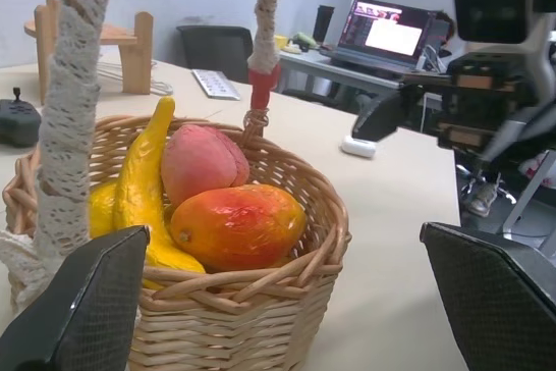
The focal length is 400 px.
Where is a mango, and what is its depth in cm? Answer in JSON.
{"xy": [241, 227], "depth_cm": 20.2}
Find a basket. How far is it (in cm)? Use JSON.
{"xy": [223, 338], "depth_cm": 17.5}
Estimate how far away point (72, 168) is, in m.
0.13
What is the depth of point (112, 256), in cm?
7.8
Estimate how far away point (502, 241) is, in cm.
7.8
